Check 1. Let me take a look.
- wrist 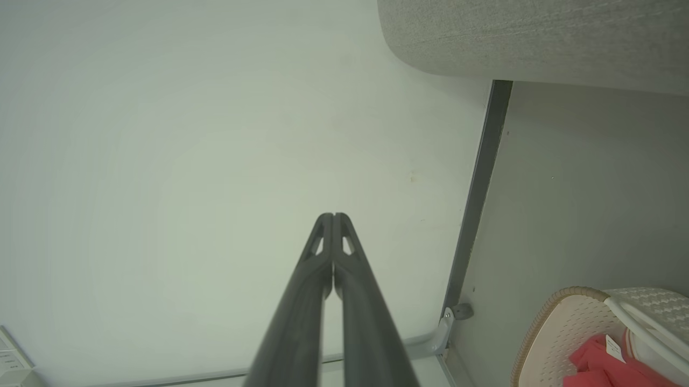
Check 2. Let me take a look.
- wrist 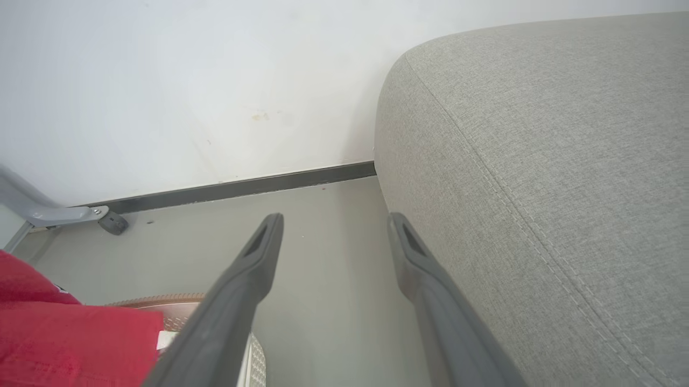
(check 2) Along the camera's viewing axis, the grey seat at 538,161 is 198 mm out.
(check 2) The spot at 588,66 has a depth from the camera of 251 mm.
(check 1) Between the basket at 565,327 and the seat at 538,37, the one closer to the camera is the seat.
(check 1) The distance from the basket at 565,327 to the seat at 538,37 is 434 mm.
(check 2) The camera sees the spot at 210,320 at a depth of 65 mm.
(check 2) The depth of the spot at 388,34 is 462 mm.
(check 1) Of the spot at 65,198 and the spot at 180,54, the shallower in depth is the spot at 180,54.
